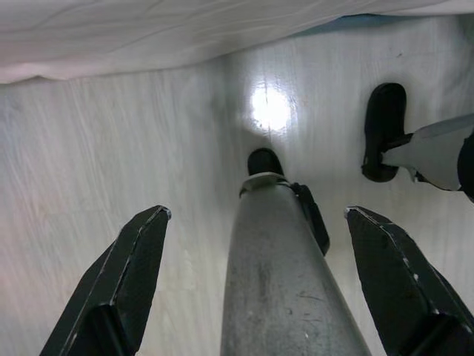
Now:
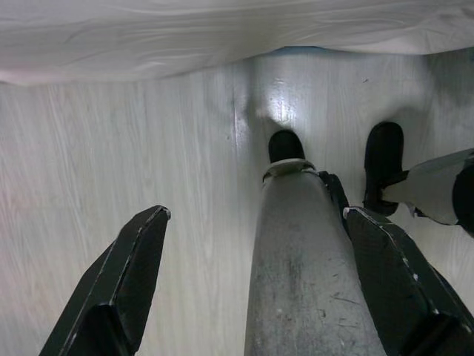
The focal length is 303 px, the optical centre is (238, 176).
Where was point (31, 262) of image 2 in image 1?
[62, 269]
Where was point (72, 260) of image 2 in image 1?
hidden
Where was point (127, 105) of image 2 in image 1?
[154, 98]
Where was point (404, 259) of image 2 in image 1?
on the gripper
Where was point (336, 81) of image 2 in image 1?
[370, 58]
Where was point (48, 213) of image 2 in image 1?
[77, 216]
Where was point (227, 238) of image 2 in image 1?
hidden
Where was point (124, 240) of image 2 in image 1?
on the gripper
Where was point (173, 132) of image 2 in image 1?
[204, 123]
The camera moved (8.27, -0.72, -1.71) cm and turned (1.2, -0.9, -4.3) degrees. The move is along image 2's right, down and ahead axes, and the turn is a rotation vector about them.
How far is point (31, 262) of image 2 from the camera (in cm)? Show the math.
Same point in image 1: (62, 269)
Lens distortion: small
Without the rotation = (62, 269) rotated by (-1.2, 0.9, 4.3) degrees = (61, 262)
Parallax in x = 61 - 31 = 30 px
Pixels from centre = 61 - 238 = -177 px
Depth = (focal length × move right - pixels from centre × move ahead) / parallax = (303 × 8.27 - (-177) × (-1.71)) / 30 = (2505.81 - 302.67) / 30 = 2203.14 / 30 = 73.4 cm
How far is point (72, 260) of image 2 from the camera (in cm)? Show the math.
Same point in image 1: hidden, so can't triangulate
Depth by eye ≈ 72.0 cm
